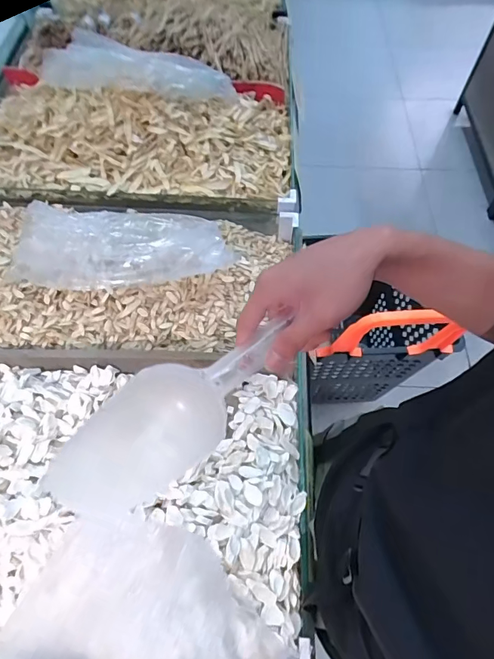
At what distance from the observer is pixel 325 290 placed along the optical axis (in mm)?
328

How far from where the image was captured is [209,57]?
1147 mm

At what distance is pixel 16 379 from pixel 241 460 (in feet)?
1.260

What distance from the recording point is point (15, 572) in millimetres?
535

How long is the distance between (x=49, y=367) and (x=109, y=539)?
0.303 metres

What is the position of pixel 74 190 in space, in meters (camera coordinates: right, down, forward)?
(-0.396, -0.319, 0.959)

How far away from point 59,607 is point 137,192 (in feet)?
2.613

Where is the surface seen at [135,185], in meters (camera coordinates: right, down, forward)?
(-0.256, -0.329, 0.956)

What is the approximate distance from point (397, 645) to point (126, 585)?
0.353 meters

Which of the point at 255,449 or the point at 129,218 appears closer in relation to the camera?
the point at 255,449

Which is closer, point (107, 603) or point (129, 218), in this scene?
point (107, 603)

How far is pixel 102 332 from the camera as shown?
71.5 centimetres

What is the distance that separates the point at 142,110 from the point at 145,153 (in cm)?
8.9

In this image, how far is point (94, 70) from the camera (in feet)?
3.058

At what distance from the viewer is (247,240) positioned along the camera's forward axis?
936 mm

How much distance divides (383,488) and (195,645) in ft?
1.010

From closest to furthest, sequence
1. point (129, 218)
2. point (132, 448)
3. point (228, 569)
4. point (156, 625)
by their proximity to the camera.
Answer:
point (156, 625) < point (228, 569) < point (132, 448) < point (129, 218)

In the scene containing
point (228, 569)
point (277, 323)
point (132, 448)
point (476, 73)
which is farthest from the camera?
point (476, 73)

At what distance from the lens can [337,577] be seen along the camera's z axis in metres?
0.441

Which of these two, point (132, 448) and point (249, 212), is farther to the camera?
point (249, 212)

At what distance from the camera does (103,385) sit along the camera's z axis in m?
0.685

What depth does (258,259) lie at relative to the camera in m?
0.886

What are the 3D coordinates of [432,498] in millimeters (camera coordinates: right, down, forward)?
(146, 133, 330)
